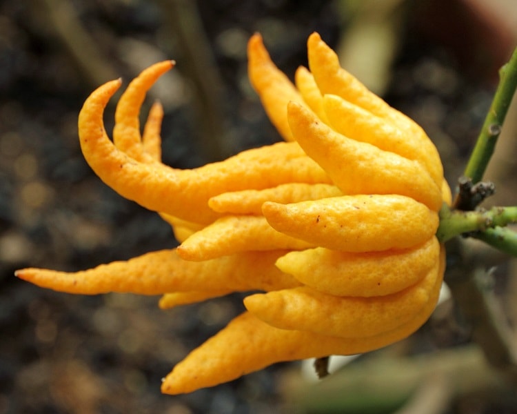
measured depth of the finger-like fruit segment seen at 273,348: 33.9 cm
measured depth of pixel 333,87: 34.5 cm
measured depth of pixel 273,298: 31.6 cm
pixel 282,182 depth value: 34.7 cm
